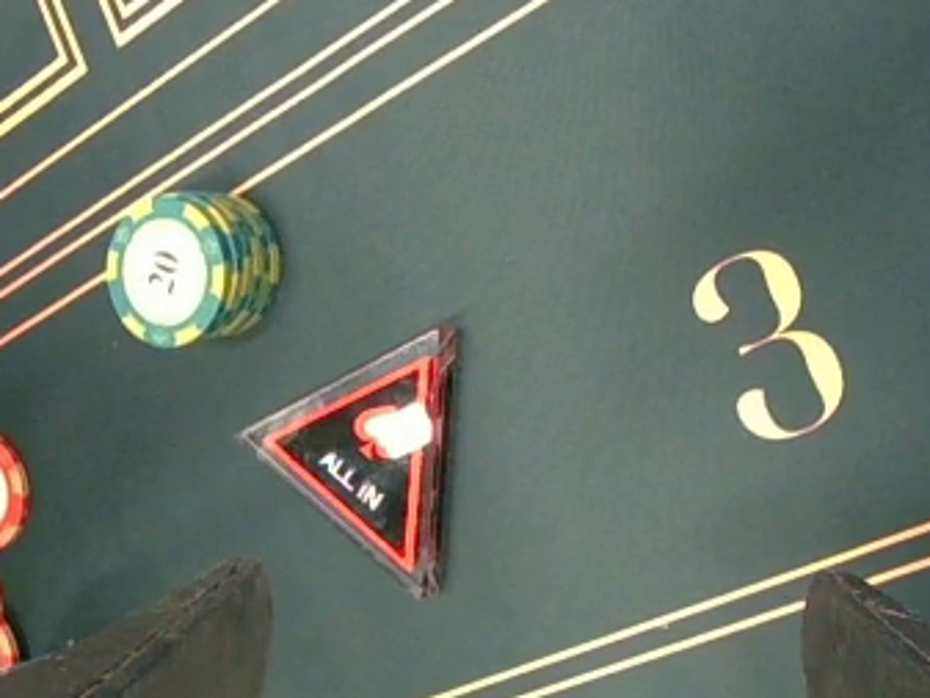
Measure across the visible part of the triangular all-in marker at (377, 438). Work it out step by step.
Real size ≈ 5.5 cm
Edge pixels: (343, 375), (440, 555)
Size in pixels = sqrt((440 - 343)^2 + (555 - 375)^2) = 204 px
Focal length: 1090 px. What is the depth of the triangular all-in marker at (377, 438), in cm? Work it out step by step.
Depth = focal length * real size / size in pixels = 1090 * 5.5 / 204 = 29.4 cm
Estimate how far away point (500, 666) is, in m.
0.29
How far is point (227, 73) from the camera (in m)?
0.30
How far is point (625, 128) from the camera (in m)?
0.26
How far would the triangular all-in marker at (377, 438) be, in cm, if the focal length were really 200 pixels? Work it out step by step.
Depth = focal length * real size / size in pixels = 200 * 5.5 / 204 = 5.4 cm
